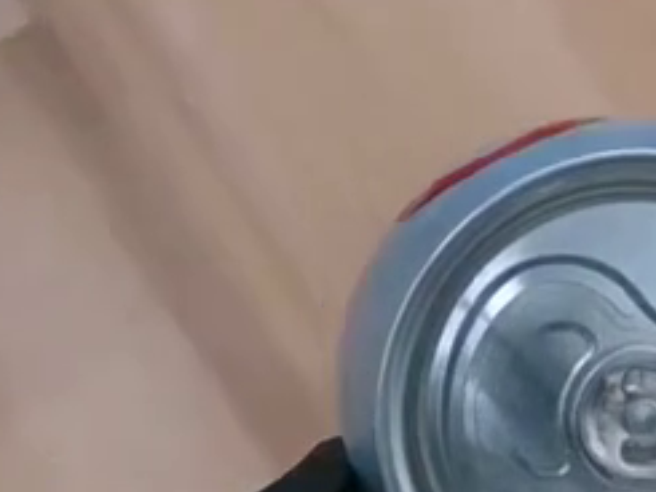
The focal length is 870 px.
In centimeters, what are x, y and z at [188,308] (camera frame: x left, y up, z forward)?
(5.6, -2.7, 39.1)

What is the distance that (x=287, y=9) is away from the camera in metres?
0.25

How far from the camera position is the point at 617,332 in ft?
0.28

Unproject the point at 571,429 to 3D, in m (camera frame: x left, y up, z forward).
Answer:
(-0.024, -0.018, 0.084)

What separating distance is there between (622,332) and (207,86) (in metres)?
0.18

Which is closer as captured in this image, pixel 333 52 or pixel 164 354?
pixel 333 52

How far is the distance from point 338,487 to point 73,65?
13.65 inches

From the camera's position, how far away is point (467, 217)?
0.09m

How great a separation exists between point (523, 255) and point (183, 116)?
32.7cm

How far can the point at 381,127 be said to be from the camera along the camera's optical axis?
0.790 feet

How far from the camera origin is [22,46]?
1.341 feet

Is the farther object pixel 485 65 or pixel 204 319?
pixel 204 319

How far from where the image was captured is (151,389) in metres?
0.39

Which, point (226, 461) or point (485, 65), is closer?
point (485, 65)

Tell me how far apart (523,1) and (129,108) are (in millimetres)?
210

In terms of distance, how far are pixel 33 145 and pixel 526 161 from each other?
0.35 metres

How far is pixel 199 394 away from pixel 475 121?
0.655ft

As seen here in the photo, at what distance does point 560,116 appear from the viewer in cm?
23.6

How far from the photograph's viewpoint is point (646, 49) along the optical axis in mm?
236

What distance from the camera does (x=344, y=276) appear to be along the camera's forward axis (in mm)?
238

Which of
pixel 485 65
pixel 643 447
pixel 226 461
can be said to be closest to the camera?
pixel 643 447

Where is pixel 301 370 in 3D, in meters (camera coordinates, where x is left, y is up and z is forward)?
(0.010, -0.054, 0.383)

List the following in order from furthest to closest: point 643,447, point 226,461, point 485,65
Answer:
point 226,461 > point 485,65 > point 643,447
